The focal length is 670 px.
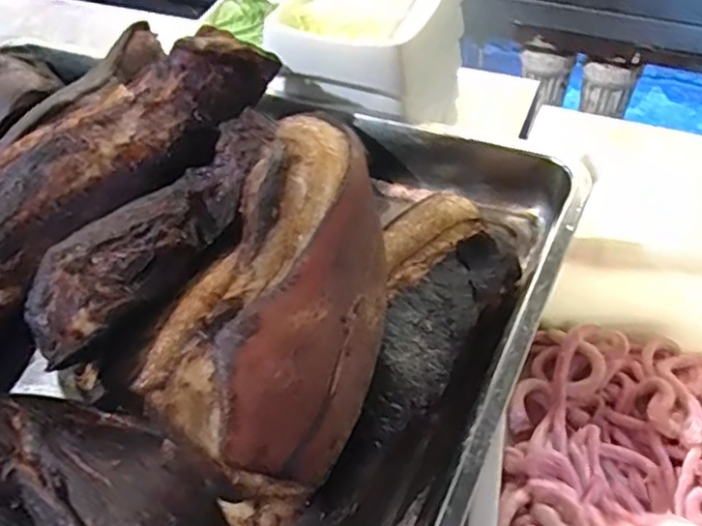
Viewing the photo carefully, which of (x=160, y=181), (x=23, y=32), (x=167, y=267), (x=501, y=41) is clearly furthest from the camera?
(x=501, y=41)

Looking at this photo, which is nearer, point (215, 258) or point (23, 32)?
point (215, 258)

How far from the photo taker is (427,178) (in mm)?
542

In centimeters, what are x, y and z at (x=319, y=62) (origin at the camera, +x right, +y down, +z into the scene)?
(-2.6, -16.3, 54.2)

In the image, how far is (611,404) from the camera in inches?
20.15

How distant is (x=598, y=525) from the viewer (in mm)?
410

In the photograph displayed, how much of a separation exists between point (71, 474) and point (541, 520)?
28.5 centimetres

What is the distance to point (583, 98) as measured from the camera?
4.193ft

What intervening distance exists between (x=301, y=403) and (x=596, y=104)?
1132 mm

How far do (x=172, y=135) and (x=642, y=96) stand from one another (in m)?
1.77

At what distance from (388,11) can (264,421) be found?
1.297ft

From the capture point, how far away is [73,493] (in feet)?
1.11

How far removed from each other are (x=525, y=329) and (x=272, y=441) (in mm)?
164

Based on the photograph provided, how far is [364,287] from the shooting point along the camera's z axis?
359 millimetres

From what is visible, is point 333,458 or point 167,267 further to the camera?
point 167,267

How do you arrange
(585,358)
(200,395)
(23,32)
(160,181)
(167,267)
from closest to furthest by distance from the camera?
1. (200,395)
2. (167,267)
3. (160,181)
4. (585,358)
5. (23,32)

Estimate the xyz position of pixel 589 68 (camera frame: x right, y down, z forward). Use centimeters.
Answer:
(44.6, -36.4, 124.7)

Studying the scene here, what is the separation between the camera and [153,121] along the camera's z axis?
469mm

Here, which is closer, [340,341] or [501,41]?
[340,341]

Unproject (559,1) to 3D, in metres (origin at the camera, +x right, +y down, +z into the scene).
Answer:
(0.369, -0.464, 1.183)

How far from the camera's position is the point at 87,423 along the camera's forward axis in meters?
0.39

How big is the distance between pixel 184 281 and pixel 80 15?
0.85 m

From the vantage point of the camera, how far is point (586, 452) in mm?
481
